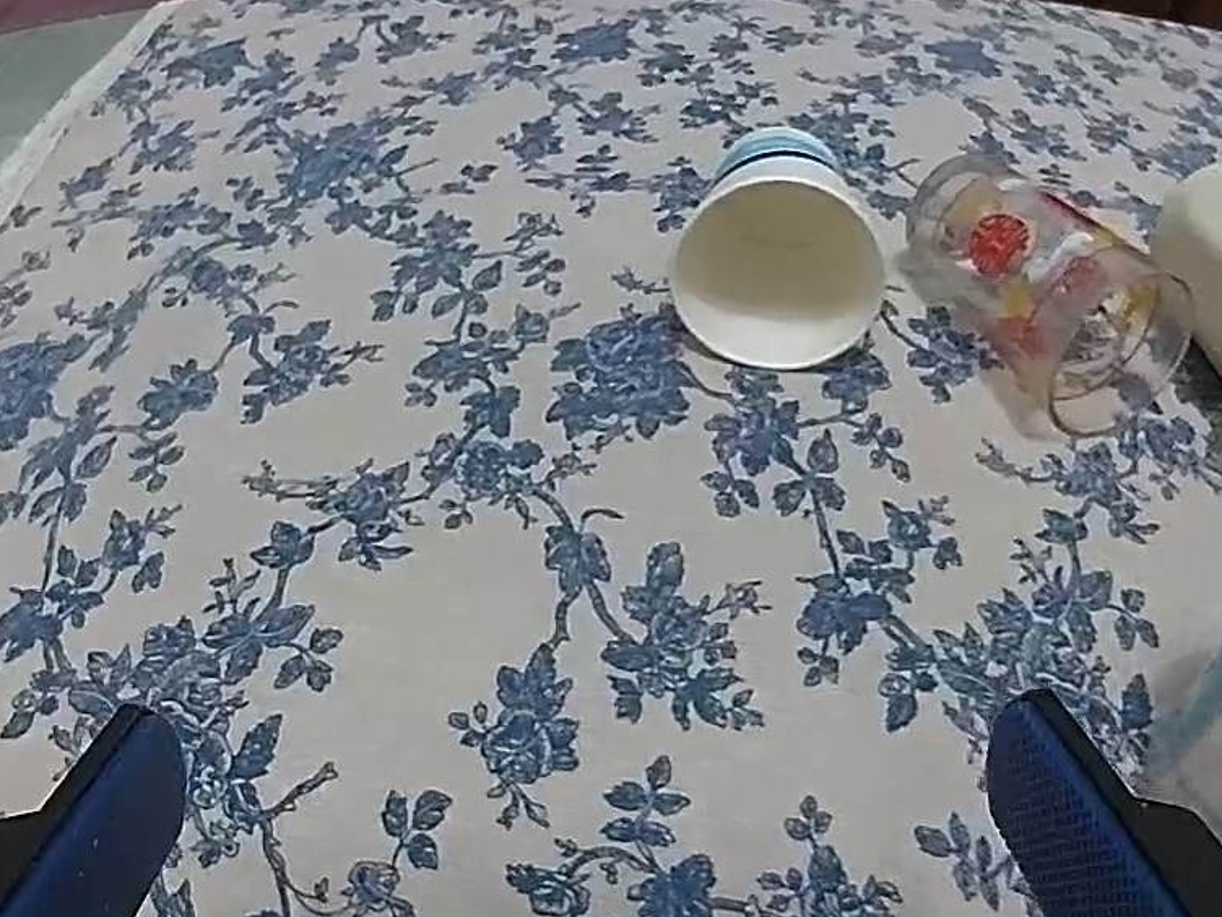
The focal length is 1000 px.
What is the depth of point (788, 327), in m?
0.335
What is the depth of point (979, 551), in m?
0.280
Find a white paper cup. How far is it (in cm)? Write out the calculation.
Pixel: (775, 264)
Endpoints: (695, 211), (880, 304)
Size in the image = sqrt((880 - 695)**2 + (304 - 211)**2) = 207 px
Real size ~ 6.9 cm
Depth = focal length * real size / size in the image = 1000 * 6.9 / 207 = 33.3 cm
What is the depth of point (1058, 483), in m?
0.301
